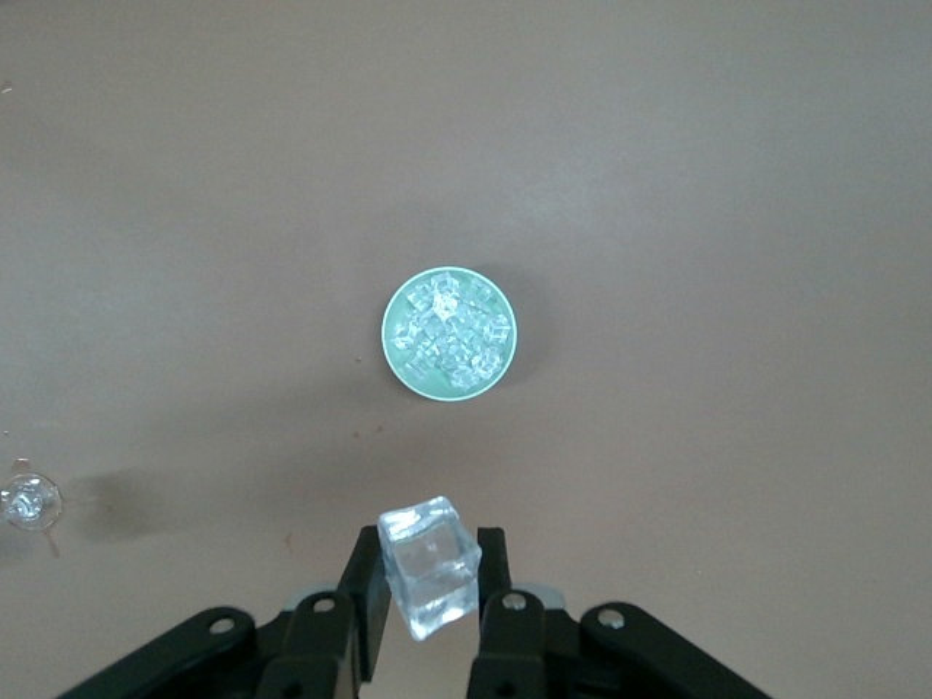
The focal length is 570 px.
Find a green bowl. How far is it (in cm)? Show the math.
Position in the image: (434, 386)
Edges: (382, 334), (516, 334)
Size in the image = 516 - 382 = 134 px
Physical size ≈ 13.5 cm
Distance = focal length * physical size / size in the image = 570 * 13.5 / 134 = 57.4 cm
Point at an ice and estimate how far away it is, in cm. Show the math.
Position in the image: (431, 557)
Edges: (411, 507), (454, 619)
Size in the image = sqrt((454 - 411)^2 + (619 - 507)^2) = 120 px
Physical size ≈ 3.2 cm
Distance = focal length * physical size / size in the image = 570 * 3.2 / 120 = 15.2 cm
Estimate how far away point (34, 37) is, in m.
0.58
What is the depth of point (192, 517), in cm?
65.1
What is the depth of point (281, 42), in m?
0.57
